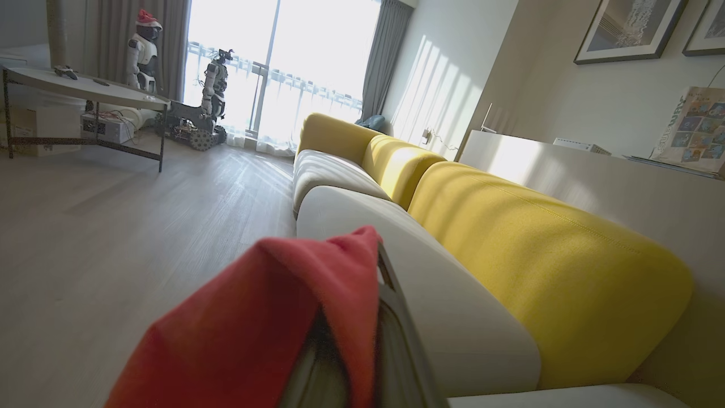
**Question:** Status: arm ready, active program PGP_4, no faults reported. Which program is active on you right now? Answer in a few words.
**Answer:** Program PGP_4

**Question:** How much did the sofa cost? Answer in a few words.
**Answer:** I can't tell from the photo.

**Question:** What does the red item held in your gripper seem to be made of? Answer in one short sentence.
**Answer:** It seems to be made of soft fabric.

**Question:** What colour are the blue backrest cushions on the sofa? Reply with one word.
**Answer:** Yellow

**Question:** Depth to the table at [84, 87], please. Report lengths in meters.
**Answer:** 1.53 meters

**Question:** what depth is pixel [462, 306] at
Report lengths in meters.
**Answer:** 0.74 meters

